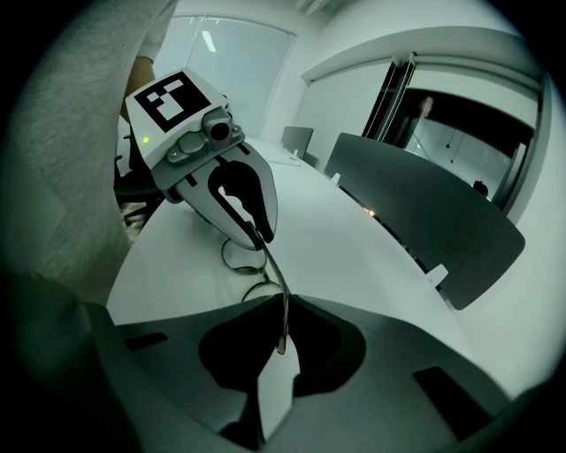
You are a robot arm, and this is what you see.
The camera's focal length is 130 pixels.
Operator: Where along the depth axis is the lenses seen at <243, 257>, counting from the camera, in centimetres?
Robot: 16.4 cm, roughly.
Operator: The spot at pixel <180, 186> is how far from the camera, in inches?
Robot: Roughly 4.1 in.
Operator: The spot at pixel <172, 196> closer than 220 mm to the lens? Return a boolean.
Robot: true
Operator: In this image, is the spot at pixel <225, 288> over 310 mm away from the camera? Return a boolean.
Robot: false
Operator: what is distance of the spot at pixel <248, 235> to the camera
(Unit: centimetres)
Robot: The spot at pixel <248, 235> sits about 12.9 cm away.
